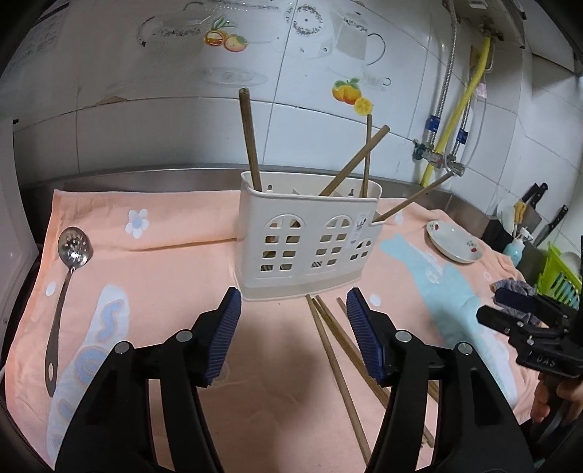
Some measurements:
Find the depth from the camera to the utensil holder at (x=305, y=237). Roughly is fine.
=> Around 0.24 m.
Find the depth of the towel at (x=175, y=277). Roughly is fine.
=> Around 0.27 m.
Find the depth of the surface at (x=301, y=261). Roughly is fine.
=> Around 0.26 m.
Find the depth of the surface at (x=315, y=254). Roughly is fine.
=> Around 0.26 m.
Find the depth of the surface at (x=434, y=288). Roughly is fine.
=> Around 0.35 m.
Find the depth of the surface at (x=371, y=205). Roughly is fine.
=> Around 0.25 m.
